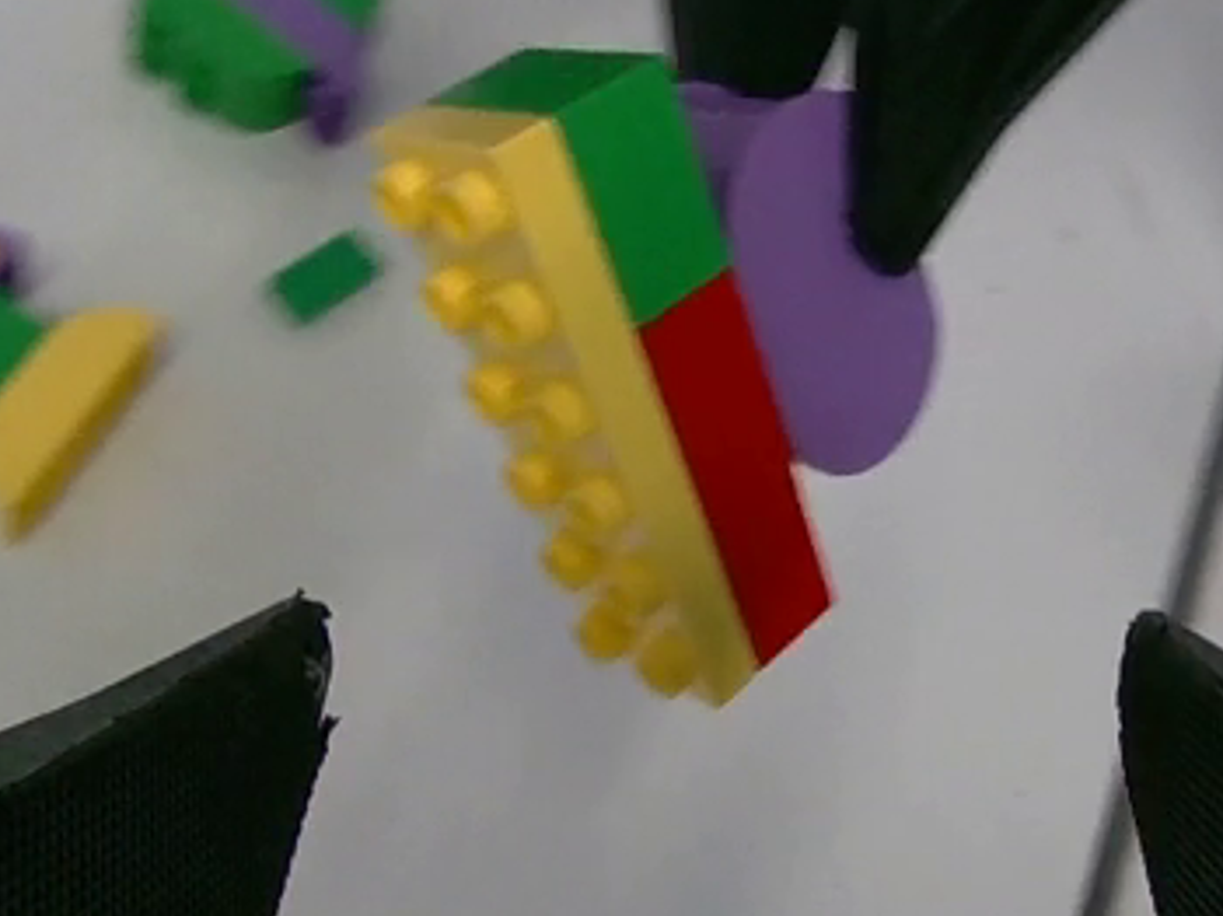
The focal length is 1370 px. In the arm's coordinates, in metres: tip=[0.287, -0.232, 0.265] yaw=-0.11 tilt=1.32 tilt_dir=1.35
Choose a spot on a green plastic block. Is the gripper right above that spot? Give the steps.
Green plastic block: pixel (616, 103)
Going straight down, the gripper lands at: (363, 887)
Offset right in the image ≈ -0.019 m (as if seen from straight overhead; perspective puts the point's pixel right of the landing spot)
Offset up in the image ≈ 0.058 m
Image right, in the arm's axes = (cos(yaw), sin(yaw)) = (cos(-0.11), sin(-0.11)) = (0.994, -0.110)
Image up, in the arm's axes = (-sin(yaw), cos(yaw)) = (0.110, 0.994)
Move = offset right · image right + offset up · image up = -0.019 · (0.994, -0.110) + 0.058 · (0.110, 0.994) = (-0.013, 0.060) m
New position = tip + move = (0.287, -0.232) + (-0.013, 0.060) = (0.274, -0.172) m
Distance to move = √((-0.013)² + 0.060²) = 0.061 m
Lined up (within 0.02 m)? 0.061 ≥ 0.02, so no
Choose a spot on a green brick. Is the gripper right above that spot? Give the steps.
Green brick: pixel (337, 270)
Going straight down, the gripper lands at: (363, 887)
Offset right in the image ≈ -0.033 m
Offset up in the image ≈ 0.177 m
Image right, in the arm's axes = (cos(yaw), sin(yaw)) = (cos(-0.11), sin(-0.11)) = (0.994, -0.110)
Image up, in the arm's axes = (-sin(yaw), cos(yaw)) = (0.110, 0.994)
Move = offset right · image right + offset up · image up = -0.033 · (0.994, -0.110) + 0.177 · (0.110, 0.994) = (-0.013, 0.180) m
New position = tip + move = (0.287, -0.232) + (-0.013, 0.180) = (0.274, -0.052) m
Distance to move = √((-0.013)² + 0.180²) = 0.180 m
Lined up (within 0.02 m)? 0.180 ≥ 0.02, so no
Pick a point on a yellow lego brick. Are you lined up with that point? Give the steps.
Yellow lego brick: pixel (57, 407)
Going straight down, the gripper lands at: (363, 887)
Offset right in the image ≈ -0.095 m
Offset up in the image ≈ 0.107 m
Image right, in the arm's axes = (cos(yaw), sin(yaw)) = (cos(-0.11), sin(-0.11)) = (0.994, -0.110)
Image up, in the arm's axes = (-sin(yaw), cos(yaw)) = (0.110, 0.994)
Move = offset right · image right + offset up · image up = -0.095 · (0.994, -0.110) + 0.107 · (0.110, 0.994) = (-0.083, 0.117) m
New position = tip + move = (0.287, -0.232) + (-0.083, 0.117) = (0.204, -0.115) m
Distance to move = √((-0.083)² + 0.117²) = 0.143 m
Lined up (within 0.02 m)? 0.143 ≥ 0.02, so no
